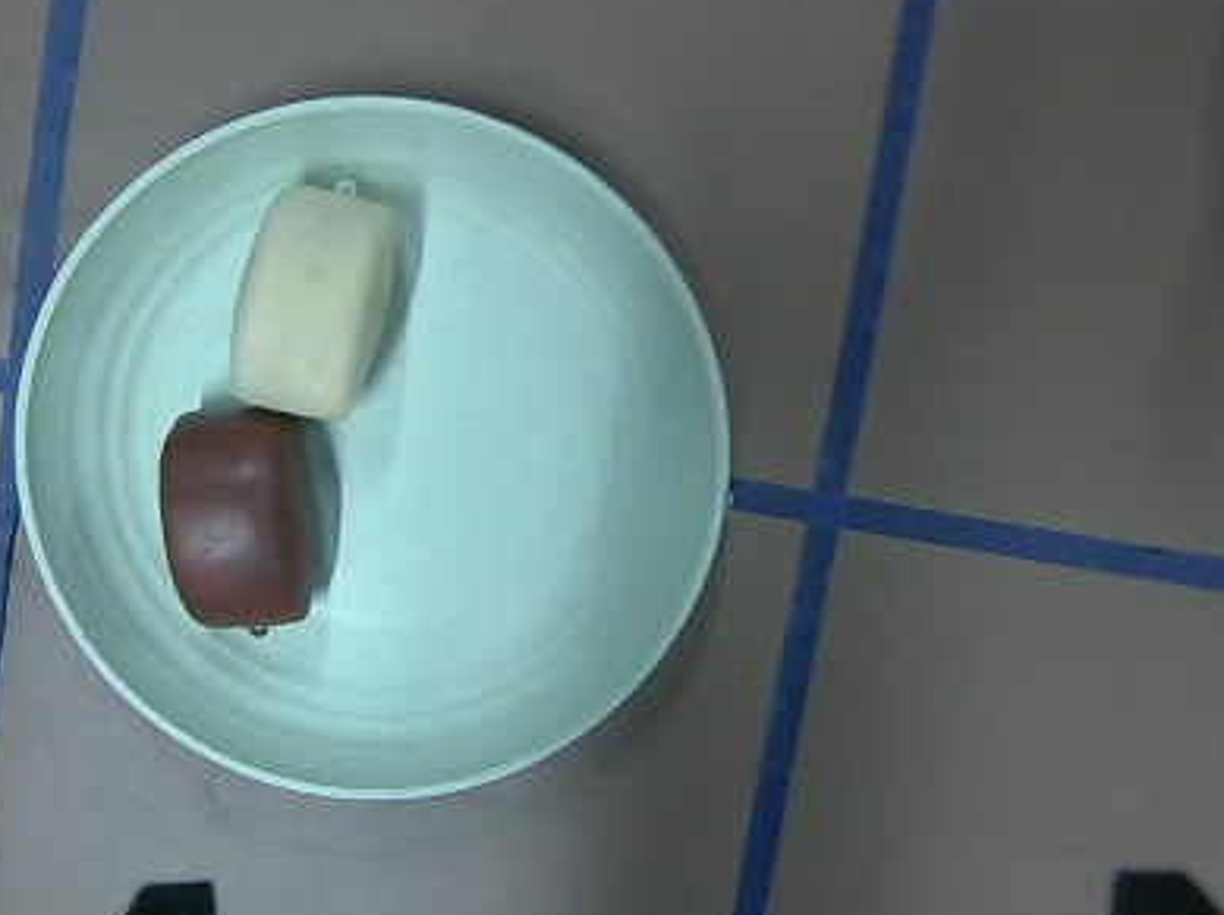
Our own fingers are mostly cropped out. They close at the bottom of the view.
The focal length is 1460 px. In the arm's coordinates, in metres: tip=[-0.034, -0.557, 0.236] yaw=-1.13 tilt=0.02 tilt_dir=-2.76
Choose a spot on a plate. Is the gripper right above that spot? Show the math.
Plate: pixel (520, 476)
Where the gripper would land: (585, 479)
Error right in the picture ~ -0.018 m
Error up in the picture ~ 0.001 m
Picture right, in the arm's axes = (cos(yaw), sin(yaw)) = (cos(-1.13), sin(-1.13)) = (0.427, -0.904)
Picture up, in the arm's axes = (-sin(yaw), cos(yaw)) = (0.904, 0.427)
Move = error right * picture right + error up * picture up = -0.018 * (0.427, -0.904) + 0.001 * (0.904, 0.427) = (-0.007, 0.017) m
New position = tip + move = (-0.034, -0.557) + (-0.007, 0.017) = (-0.041, -0.540) m
Distance to move = sqrt((-0.007)**2 + 0.017**2) = 0.018 m
Lined up (within 0.02 m)? 0.018 < 0.02, so yes
